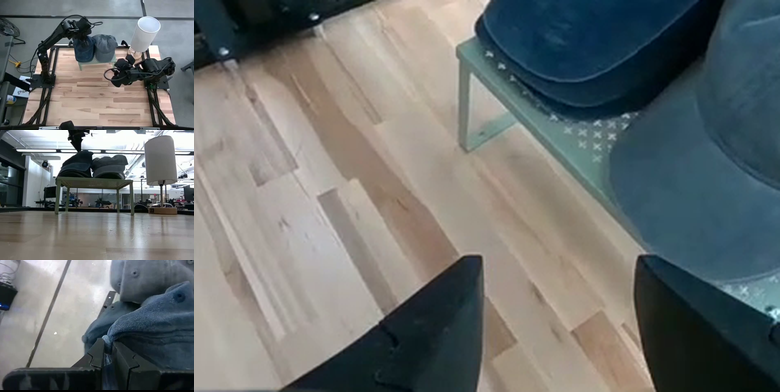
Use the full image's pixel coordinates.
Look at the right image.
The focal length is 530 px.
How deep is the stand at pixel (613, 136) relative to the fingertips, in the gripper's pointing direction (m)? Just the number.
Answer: 0.302
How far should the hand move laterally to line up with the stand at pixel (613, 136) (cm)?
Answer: 6.4 right
